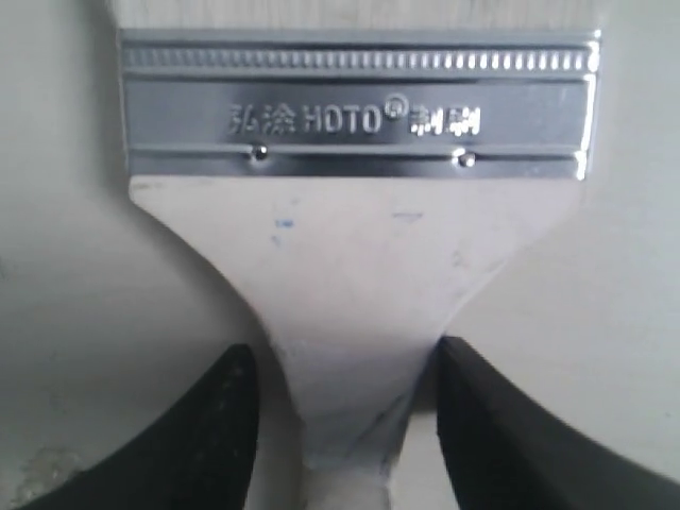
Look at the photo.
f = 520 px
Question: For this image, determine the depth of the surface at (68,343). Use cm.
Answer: 12.7 cm

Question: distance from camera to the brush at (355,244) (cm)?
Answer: 10.1 cm

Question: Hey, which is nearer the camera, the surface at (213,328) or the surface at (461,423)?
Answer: The surface at (461,423)

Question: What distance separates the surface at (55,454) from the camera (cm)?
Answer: 13.3 cm

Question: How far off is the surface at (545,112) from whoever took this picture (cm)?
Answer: 9.8 cm

